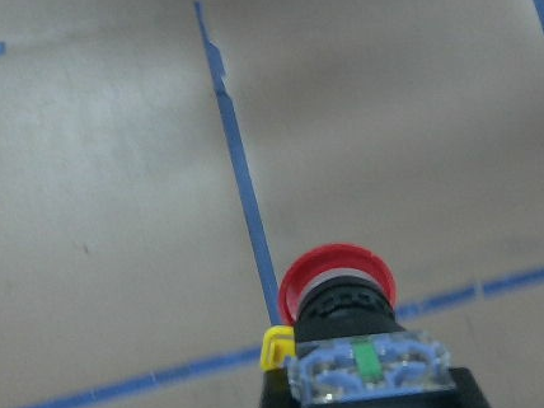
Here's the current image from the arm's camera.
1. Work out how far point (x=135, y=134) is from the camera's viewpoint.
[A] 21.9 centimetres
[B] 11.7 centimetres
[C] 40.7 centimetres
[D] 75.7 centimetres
[C] 40.7 centimetres
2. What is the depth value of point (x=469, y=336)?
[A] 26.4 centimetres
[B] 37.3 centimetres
[B] 37.3 centimetres
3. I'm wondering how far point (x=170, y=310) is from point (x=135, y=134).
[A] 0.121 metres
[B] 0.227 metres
[A] 0.121 metres
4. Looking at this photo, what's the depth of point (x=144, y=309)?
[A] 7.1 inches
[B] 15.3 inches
[B] 15.3 inches
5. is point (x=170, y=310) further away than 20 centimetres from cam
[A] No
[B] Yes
[B] Yes
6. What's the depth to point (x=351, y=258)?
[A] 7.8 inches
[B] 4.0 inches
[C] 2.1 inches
[A] 7.8 inches
